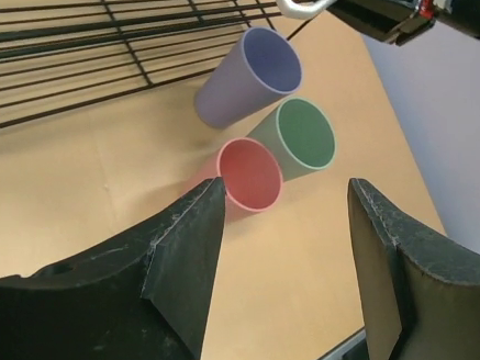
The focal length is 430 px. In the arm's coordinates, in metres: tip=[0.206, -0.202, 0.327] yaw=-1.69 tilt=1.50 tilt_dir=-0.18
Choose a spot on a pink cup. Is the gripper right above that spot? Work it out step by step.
Pink cup: pixel (247, 168)
Going straight down, the gripper lands at: (46, 321)
Error right in the picture ≈ 0.137 m
Error up in the picture ≈ 0.163 m
Picture right, in the arm's axes = (cos(yaw), sin(yaw)) = (cos(-1.69), sin(-1.69)) = (-0.119, -0.993)
Picture up, in the arm's axes = (-sin(yaw), cos(yaw)) = (0.993, -0.119)
Move = error right × picture right + error up × picture up = 0.137 × (-0.119, -0.993) + 0.163 × (0.993, -0.119) = (0.146, -0.155) m
New position = tip + move = (0.206, -0.202) + (0.146, -0.155) = (0.352, -0.357) m
Distance to move = √(0.146² + (-0.155)²) = 0.213 m
Lined up (within 0.02 m)? 0.213 ≥ 0.02, so no
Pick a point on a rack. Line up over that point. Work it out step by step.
Rack: pixel (86, 3)
Going straight down, the gripper lands at: (46, 321)
Error right in the picture ≈ -0.063 m, ignoring height (the point only appears right of the landing spot because of the viewpoint)
Error up in the picture ≈ 0.330 m
Picture right, in the arm's axes = (cos(yaw), sin(yaw)) = (cos(-1.69), sin(-1.69)) = (-0.119, -0.993)
Picture up, in the arm's axes = (-sin(yaw), cos(yaw)) = (0.993, -0.119)
Move = error right × picture right + error up × picture up = -0.063 × (-0.119, -0.993) + 0.330 × (0.993, -0.119) = (0.335, 0.023) m
New position = tip + move = (0.206, -0.202) + (0.335, 0.023) = (0.541, -0.179) m
Distance to move = √(0.335² + 0.023²) = 0.336 m
Lined up before moving (within 0.02 m)? 0.336 ≥ 0.02, so no
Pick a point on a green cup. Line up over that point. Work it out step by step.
Green cup: pixel (296, 132)
Going straight down, the gripper lands at: (46, 321)
Error right in the picture ≈ 0.190 m
Error up in the picture ≈ 0.226 m
Picture right, in the arm's axes = (cos(yaw), sin(yaw)) = (cos(-1.69), sin(-1.69)) = (-0.119, -0.993)
Picture up, in the arm's axes = (-sin(yaw), cos(yaw)) = (0.993, -0.119)
Move = error right × picture right + error up × picture up = 0.190 × (-0.119, -0.993) + 0.226 × (0.993, -0.119) = (0.202, -0.216) m
New position = tip + move = (0.206, -0.202) + (0.202, -0.216) = (0.408, -0.418) m
Distance to move = √(0.202² + (-0.216)²) = 0.296 m
Lined up before moving (within 0.02 m)? 0.296 ≥ 0.02, so no
